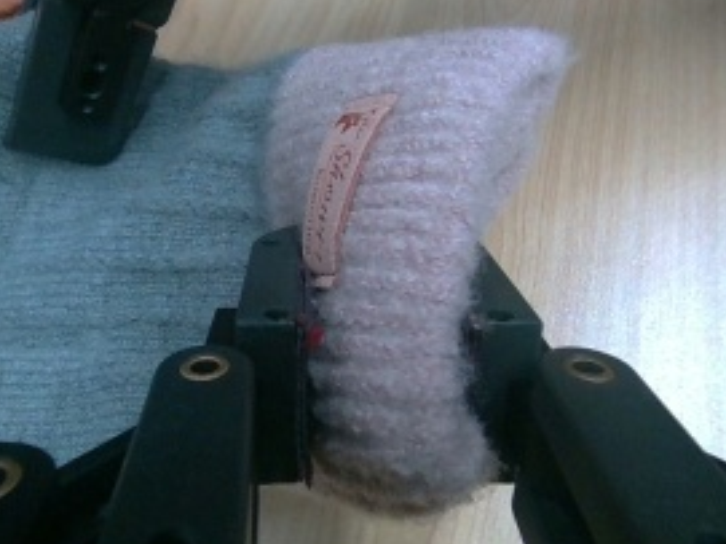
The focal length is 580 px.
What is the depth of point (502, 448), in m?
0.082
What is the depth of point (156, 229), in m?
0.138
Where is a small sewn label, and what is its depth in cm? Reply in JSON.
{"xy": [352, 129], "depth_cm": 9.7}
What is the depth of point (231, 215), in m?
0.139
